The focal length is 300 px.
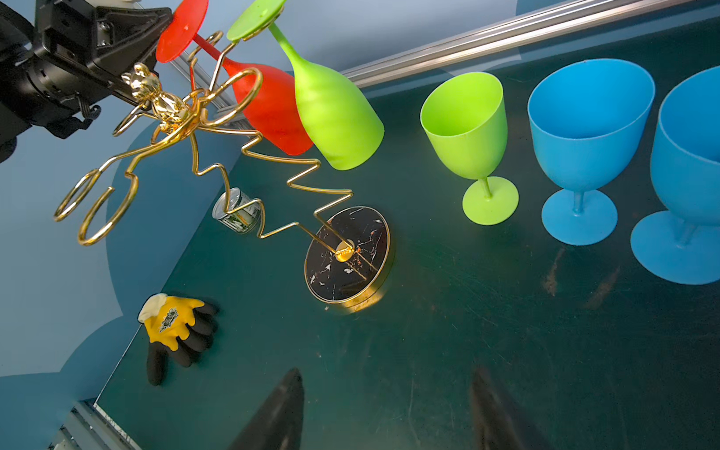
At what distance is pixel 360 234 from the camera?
0.468m

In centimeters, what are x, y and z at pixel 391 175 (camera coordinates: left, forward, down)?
(-5.9, 52.1, -8.5)

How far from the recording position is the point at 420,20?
51.3cm

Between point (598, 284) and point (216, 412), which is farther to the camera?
point (216, 412)

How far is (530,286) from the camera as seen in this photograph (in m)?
0.324

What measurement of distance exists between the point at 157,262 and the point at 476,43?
85.2 cm

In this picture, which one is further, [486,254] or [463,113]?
[486,254]

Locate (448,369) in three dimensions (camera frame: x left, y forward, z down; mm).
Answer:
(-100, 331, 150)

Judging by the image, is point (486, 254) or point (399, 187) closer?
point (486, 254)

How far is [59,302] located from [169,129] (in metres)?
0.626

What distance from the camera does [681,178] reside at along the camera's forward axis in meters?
0.180

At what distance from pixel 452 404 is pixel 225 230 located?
23.79 inches

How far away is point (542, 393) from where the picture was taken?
278mm

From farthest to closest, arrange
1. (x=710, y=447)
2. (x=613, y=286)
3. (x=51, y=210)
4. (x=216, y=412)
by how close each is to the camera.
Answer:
1. (x=51, y=210)
2. (x=216, y=412)
3. (x=613, y=286)
4. (x=710, y=447)

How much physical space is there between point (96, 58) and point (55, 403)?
2.320 feet

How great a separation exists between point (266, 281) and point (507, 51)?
56.6cm

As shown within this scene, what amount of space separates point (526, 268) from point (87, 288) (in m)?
0.858

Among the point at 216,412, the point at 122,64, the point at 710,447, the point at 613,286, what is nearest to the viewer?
the point at 710,447

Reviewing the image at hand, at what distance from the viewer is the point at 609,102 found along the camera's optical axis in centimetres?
24.0

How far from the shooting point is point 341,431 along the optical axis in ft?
1.195

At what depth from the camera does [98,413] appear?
644mm

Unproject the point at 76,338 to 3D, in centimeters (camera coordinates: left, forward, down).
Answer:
(59.2, 68.1, 22.1)

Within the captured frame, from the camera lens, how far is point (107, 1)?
1.057ft
